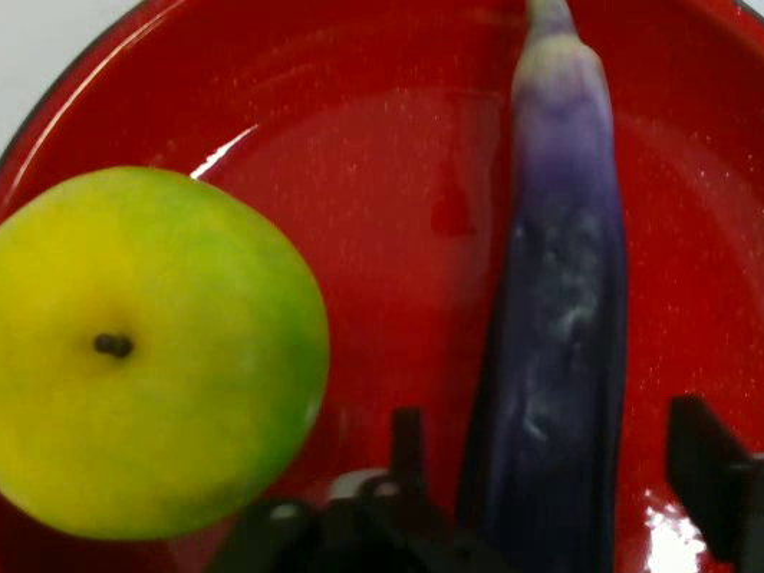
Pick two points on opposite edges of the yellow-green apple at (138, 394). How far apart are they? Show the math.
Real span: about 7.8 cm
Edges: (138, 168), (138, 536)
Apparent span = 536 - 168 = 368 px
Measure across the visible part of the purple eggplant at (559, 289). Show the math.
Real span: about 3.0 cm
Edges: (500, 285), (626, 294)
Apparent span = sqrt((626 - 500)^2 + (294 - 285)^2) = 126 px
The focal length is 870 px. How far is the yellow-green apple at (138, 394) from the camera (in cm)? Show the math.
Depth = focal length * real span / apparent span = 870 * 7.8 / 368 = 18.4 cm
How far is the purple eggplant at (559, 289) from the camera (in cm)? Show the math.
Depth = focal length * real span / apparent span = 870 * 3.0 / 126 = 20.7 cm
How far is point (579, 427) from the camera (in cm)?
19.7
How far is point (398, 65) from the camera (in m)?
0.254
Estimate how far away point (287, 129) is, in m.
0.254
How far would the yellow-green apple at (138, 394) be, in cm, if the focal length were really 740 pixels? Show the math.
Depth = focal length * real span / apparent span = 740 * 7.8 / 368 = 15.7 cm
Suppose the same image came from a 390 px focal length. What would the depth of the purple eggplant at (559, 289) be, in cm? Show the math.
Depth = focal length * real span / apparent span = 390 * 3.0 / 126 = 9.3 cm
